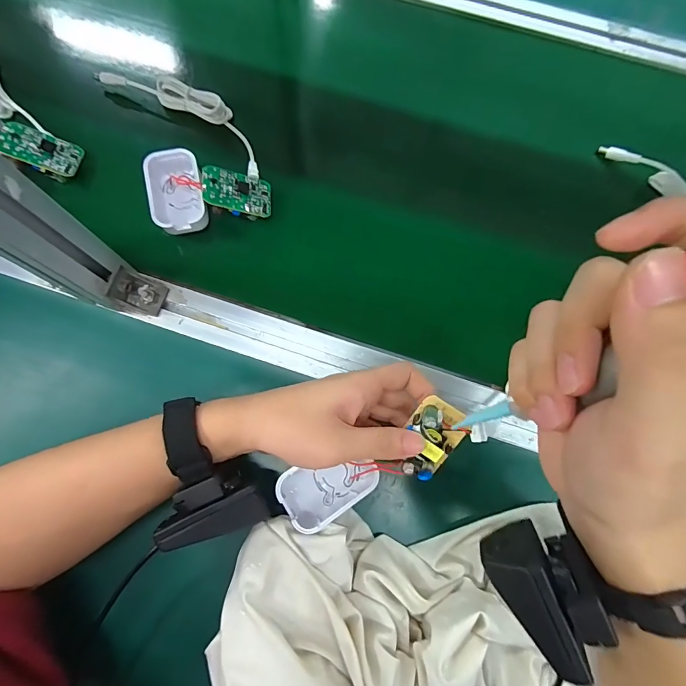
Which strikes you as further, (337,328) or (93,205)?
(337,328)

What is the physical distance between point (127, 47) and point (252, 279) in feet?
1.973

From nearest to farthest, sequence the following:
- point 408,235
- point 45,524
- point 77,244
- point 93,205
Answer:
1. point 45,524
2. point 77,244
3. point 93,205
4. point 408,235

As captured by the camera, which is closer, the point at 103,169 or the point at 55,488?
the point at 55,488

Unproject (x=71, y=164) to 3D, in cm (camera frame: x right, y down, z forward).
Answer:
(-25.8, -16.9, 37.0)

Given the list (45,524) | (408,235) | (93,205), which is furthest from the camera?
(408,235)

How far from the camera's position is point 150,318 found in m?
0.341

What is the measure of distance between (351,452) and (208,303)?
192 millimetres

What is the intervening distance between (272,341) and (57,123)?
1.054 feet

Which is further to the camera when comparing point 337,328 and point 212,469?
point 337,328

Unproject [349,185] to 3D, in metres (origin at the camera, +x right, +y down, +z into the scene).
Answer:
(0.008, -0.198, 0.487)

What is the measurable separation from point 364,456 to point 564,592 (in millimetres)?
123

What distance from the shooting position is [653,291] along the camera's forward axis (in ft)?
0.363

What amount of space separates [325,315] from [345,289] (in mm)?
44

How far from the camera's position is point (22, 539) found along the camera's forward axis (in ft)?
0.793

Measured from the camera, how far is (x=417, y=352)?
538mm

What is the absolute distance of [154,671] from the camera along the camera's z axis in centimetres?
28.0

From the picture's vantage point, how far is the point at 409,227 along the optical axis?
518 mm

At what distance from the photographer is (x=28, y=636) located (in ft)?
0.755

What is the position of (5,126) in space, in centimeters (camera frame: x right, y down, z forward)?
(-30.6, -19.6, 35.2)

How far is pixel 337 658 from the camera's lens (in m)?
0.245

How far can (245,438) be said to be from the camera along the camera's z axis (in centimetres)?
25.5

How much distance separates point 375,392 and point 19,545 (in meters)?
0.244
